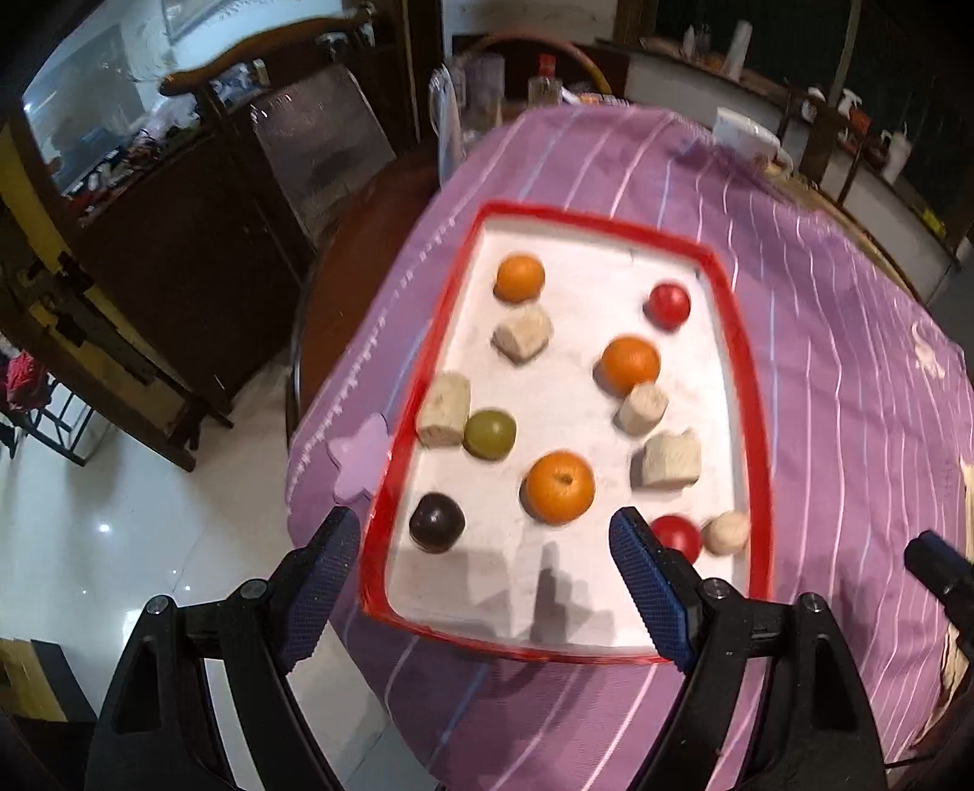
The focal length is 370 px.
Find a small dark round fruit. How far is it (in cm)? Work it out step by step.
Position in the image: (437, 522)
Opposite edges: (414, 510), (459, 536)
Apparent size = √((459 − 414)² + (536 − 510)²) = 52 px
True size ≈ 2.6 cm
Depth = focal length × true size ÷ apparent size = 370 × 2.6 ÷ 52 = 18.5 cm
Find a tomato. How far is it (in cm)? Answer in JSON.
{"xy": [668, 306], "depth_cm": 23.1}
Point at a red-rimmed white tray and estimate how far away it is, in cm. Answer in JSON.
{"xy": [522, 589], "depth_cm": 17.3}
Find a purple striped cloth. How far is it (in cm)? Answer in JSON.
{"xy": [600, 157], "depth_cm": 30.9}
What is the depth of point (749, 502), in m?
0.176
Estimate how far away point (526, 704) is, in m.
0.145
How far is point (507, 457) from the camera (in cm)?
20.6
